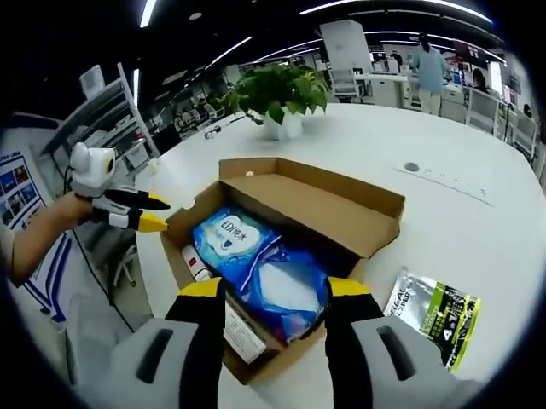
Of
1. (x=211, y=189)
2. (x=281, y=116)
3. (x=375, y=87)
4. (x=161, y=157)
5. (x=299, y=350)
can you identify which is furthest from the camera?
(x=375, y=87)

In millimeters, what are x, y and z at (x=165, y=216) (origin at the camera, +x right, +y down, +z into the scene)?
(-338, 45, 489)

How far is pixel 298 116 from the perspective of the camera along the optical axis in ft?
2.031

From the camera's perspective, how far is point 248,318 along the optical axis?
204mm

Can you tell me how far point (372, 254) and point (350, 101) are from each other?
3.452m

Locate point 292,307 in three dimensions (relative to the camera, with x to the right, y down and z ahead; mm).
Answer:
(18, 107, 159)

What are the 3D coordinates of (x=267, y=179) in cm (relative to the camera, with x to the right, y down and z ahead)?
(-1.4, -4.6, 37.5)

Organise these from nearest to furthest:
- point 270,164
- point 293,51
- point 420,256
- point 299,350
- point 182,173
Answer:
1. point 299,350
2. point 420,256
3. point 270,164
4. point 182,173
5. point 293,51

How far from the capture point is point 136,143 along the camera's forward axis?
5.516 ft

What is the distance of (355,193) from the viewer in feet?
0.955

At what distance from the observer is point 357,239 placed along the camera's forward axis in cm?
17.3

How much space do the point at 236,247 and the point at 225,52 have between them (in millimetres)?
6523

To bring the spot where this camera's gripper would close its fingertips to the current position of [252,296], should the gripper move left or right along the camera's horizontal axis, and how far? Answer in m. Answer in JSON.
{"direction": "left", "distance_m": 0.035}

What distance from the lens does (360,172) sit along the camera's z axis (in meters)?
0.376

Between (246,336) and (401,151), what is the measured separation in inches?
20.85

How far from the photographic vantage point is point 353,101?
105.47 inches

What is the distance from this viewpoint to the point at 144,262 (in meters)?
0.350

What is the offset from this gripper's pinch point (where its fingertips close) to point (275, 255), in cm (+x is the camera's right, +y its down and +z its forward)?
(-1.0, 1.4, 9.7)

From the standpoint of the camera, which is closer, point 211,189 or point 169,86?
point 211,189

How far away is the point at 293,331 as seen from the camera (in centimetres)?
14.0

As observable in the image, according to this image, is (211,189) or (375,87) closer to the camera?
(211,189)

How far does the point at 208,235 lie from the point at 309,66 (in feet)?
1.931

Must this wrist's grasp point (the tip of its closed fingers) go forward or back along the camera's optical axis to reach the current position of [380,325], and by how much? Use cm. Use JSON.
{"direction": "back", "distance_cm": 8.0}

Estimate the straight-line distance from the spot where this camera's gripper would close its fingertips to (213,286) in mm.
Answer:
58

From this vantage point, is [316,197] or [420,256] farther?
[316,197]

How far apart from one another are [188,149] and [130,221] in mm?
1026

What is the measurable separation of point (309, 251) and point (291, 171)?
9.13 inches
